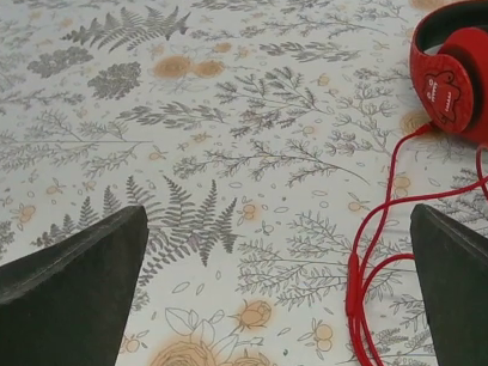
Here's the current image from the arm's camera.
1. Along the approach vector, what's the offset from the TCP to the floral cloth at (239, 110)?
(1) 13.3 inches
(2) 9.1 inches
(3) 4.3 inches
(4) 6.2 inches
(2) 9.1 inches
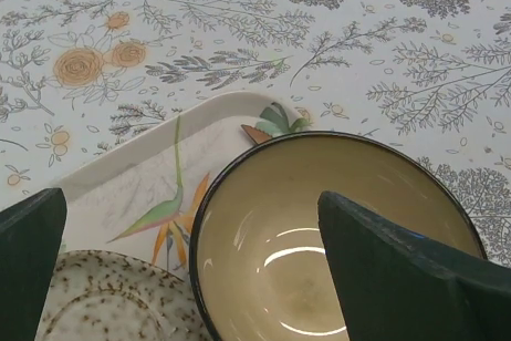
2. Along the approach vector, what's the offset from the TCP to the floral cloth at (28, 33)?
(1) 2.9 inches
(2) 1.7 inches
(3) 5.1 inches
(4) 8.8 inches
(4) 8.8 inches
